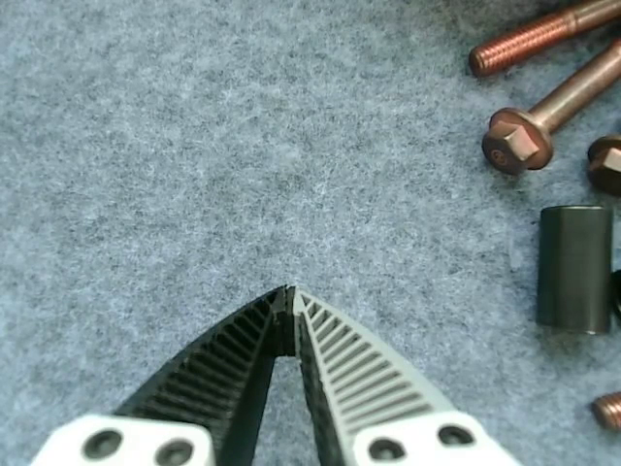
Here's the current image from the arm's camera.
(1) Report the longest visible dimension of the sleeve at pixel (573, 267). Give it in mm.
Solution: 33 millimeters.
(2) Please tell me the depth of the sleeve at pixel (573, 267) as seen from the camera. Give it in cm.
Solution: 11.7 centimeters.
